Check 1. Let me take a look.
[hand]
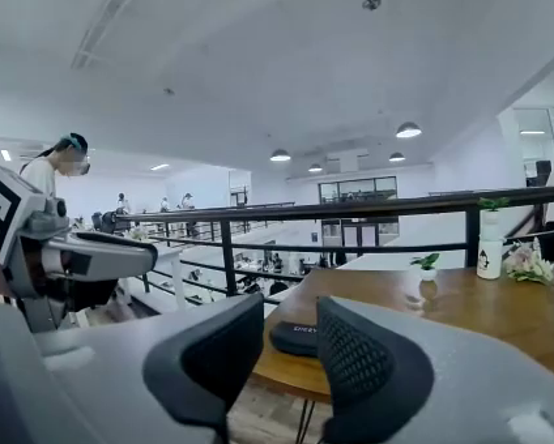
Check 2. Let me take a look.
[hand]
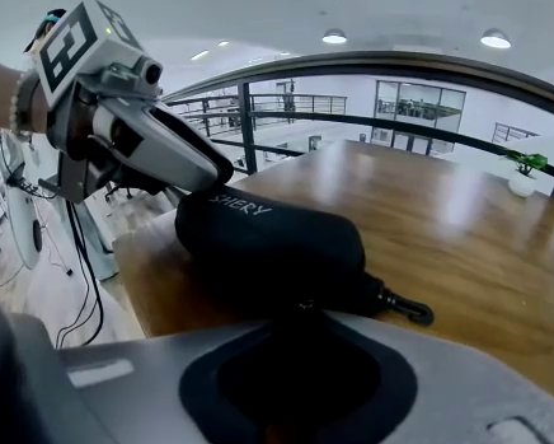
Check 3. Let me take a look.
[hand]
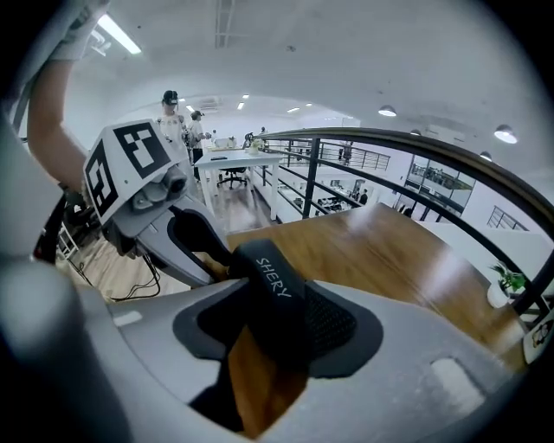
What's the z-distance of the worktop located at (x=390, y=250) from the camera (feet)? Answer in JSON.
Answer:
{"value_ft": 0.7}
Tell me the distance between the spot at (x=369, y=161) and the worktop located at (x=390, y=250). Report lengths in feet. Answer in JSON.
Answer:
{"value_ft": 20.0}
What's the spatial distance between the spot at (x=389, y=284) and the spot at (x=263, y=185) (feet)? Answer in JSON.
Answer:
{"value_ft": 8.0}
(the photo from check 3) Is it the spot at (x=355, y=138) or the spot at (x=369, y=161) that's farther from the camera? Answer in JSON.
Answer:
{"value": "spot at (x=369, y=161)"}
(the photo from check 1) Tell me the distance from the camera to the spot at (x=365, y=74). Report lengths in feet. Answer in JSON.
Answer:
{"value_ft": 9.2}
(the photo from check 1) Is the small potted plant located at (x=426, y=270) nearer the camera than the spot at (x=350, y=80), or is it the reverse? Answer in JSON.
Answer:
{"value": "small potted plant located at (x=426, y=270)"}
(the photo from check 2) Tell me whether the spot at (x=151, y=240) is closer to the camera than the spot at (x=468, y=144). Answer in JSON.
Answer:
{"value": true}
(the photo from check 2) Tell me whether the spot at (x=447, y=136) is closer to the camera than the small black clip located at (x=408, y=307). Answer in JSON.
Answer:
{"value": false}
